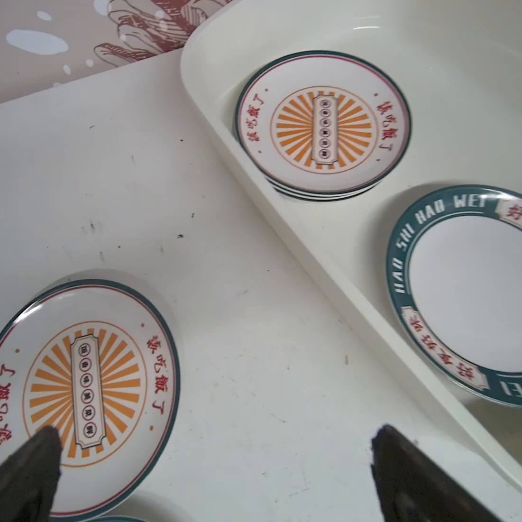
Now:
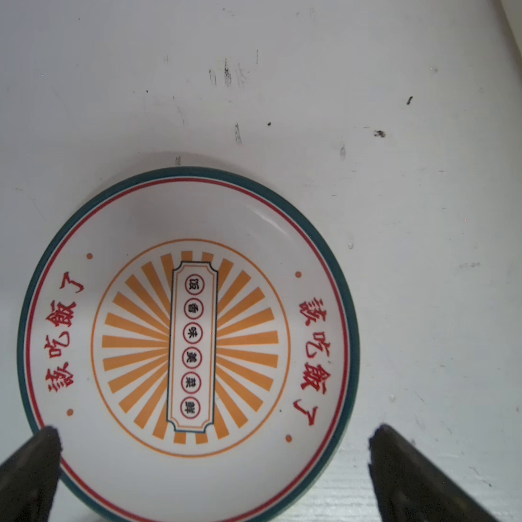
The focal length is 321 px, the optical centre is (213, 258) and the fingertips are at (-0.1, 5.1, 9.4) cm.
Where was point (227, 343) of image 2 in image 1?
[108, 380]
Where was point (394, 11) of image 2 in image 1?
[176, 173]
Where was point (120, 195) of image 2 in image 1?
[33, 308]
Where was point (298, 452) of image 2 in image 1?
[156, 434]
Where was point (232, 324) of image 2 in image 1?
[110, 367]
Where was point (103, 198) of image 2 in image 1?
[22, 313]
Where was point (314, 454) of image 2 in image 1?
[163, 431]
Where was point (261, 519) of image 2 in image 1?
[137, 483]
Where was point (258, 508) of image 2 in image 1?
[135, 478]
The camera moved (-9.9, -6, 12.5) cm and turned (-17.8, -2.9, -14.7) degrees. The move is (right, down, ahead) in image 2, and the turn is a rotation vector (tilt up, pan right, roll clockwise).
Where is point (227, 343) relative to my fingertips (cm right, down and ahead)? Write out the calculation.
Match in image 1: (108, 380)
Lens distortion: small
With the camera's turn undone = (108, 380) rotated by (17.8, 2.9, 14.7) degrees = (117, 249)
Disparity in x = 117 - 227 = -110 px
Pixels from centre = 117 - 213 = -96 px
Depth = (focal length * move right - pixels from centre * move ahead) / disparity = (321 * (-9.9) - (-96) * 12.5) / (-110) = (-3177.9 - (-1200)) / (-110) = -1977.9 / (-110) = 18.0 cm
Right of the camera ≈ 0.8 cm
Down from the camera ≈ 4.5 cm
Offset = (right, down, depth) - fingertips = (0.8, 4.5, 18.0) - (-0.1, 5.1, 9.4) = (0.9, -0.6, 8.6) cm
Between the fingers? no
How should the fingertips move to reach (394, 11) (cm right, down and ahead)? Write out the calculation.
Match in image 1: (176, 173)
Lens distortion: small
With the camera's turn undone = (176, 173) rotated by (17.8, 2.9, 14.7) degrees = (228, 48)
Disparity in x = 228 - 394 = -166 px
Pixels from centre = 228 - 213 = 15 px
Depth = (focal length * move right - pixels from centre * move ahead) / disparity = (321 * (-9.9) - 15 * 12.5) / (-166) = (-3177.9 - 187.5) / (-166) = -3365.4 / (-166) = 20.3 cm
Right of the camera ≈ 11.5 cm
Down from the camera ≈ -14.7 cm
Offset = (right, down, depth) - fingertips = (11.5, -14.7, 20.3) - (-0.1, 5.1, 9.4) = (11.6, -19.8, 10.9) cm
Between the fingers? no
